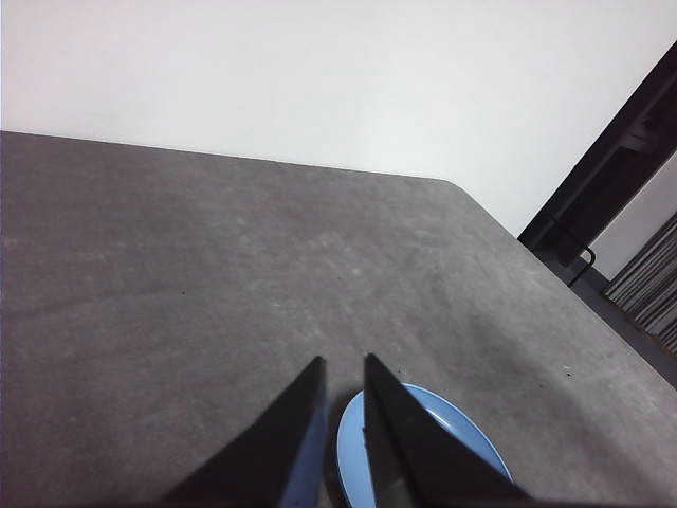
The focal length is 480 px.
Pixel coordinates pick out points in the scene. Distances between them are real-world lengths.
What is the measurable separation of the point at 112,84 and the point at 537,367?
2.335 feet

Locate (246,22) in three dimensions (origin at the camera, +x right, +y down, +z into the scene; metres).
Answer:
(-0.133, -0.311, 0.648)

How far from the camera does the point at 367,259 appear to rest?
0.742m

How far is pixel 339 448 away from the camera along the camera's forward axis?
43.1 centimetres

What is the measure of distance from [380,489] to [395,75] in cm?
83.9

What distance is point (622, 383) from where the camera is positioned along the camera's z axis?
2.670 ft

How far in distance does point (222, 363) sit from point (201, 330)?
44mm

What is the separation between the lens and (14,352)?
1.260ft

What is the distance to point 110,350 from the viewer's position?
0.424 m

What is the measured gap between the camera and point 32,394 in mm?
366

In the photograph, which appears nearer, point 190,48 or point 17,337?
point 17,337

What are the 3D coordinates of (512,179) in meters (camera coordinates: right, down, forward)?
(0.453, -0.206, 1.315)

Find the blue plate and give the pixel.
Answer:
(455,429)

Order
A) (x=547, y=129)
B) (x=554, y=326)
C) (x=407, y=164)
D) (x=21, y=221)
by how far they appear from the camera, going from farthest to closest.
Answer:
(x=547, y=129) → (x=407, y=164) → (x=554, y=326) → (x=21, y=221)

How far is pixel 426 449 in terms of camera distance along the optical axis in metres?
0.078

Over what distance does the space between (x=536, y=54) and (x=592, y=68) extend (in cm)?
21.8

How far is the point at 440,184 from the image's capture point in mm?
1164

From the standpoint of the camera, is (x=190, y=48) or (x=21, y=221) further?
(x=190, y=48)
